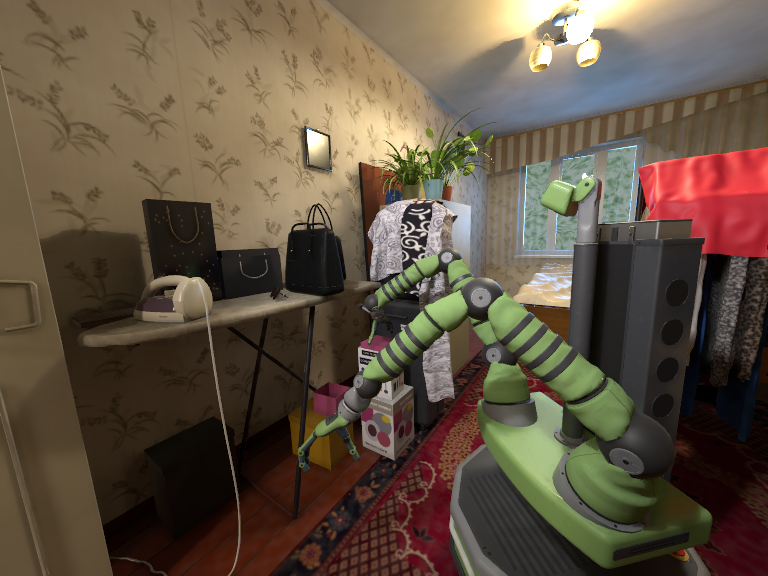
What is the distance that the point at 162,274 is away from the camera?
1044 millimetres

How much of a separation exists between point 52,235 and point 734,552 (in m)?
2.468

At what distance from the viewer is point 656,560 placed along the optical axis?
73.2cm

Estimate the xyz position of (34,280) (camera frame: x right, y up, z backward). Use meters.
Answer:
(-0.819, 0.018, -0.689)

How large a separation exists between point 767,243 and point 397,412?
1.516 metres

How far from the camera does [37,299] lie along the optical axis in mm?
691

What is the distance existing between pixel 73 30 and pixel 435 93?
274.5 cm

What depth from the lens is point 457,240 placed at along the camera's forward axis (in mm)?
2199

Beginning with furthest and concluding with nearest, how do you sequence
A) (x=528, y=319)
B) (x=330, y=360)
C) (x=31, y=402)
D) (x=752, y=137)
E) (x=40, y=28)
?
(x=752, y=137) → (x=330, y=360) → (x=40, y=28) → (x=31, y=402) → (x=528, y=319)

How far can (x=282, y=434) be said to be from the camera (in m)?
1.668

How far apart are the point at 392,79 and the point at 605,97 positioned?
245.3 centimetres

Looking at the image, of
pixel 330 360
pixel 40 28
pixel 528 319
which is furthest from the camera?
pixel 330 360

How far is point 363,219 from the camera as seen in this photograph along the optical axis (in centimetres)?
218.0

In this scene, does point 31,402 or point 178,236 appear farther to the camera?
point 178,236

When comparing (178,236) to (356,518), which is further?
(356,518)

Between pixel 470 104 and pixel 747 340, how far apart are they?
310.0 centimetres

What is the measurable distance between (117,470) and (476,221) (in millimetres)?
4391

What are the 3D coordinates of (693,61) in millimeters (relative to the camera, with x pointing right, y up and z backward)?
(2671, 1955, -2536)

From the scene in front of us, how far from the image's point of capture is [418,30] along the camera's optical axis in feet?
6.709

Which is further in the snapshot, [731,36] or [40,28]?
[731,36]

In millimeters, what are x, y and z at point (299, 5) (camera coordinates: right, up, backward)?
(-471, 1574, -1638)

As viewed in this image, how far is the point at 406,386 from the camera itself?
1559mm

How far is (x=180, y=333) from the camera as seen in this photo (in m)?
0.836
